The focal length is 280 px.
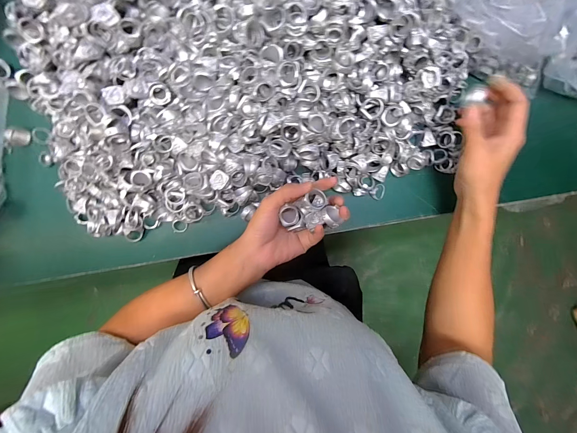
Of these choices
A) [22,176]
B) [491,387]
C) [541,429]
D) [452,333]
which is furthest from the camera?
[541,429]

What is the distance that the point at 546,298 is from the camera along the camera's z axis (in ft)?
3.831

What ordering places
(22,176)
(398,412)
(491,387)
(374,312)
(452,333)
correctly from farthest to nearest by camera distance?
(374,312), (22,176), (452,333), (491,387), (398,412)

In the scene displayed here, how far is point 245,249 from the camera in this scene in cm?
31.5

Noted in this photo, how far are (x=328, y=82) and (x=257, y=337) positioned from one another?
298 millimetres

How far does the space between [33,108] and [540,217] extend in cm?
160.1

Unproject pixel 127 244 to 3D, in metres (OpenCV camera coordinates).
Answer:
(-0.236, 0.041, 0.402)

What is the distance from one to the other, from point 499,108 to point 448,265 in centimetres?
20.2

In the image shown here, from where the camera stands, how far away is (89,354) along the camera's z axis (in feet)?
0.904

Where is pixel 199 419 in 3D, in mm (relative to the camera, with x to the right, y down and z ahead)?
(-57, 130, 176)

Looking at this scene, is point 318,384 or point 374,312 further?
point 374,312

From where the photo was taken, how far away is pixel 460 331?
35.1 centimetres

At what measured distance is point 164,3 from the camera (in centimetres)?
30.3

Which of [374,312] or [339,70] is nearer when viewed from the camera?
[339,70]

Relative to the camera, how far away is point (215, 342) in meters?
0.220

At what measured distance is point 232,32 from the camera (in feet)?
0.994

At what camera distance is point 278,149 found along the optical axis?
1.179ft

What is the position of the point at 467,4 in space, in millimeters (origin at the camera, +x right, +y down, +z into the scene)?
(216, -255, 332)

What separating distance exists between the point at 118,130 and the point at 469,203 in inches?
16.67

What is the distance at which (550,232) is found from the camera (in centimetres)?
115.4

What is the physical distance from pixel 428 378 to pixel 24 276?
0.556m

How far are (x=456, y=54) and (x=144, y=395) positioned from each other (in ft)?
1.572

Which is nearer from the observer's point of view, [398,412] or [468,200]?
[398,412]
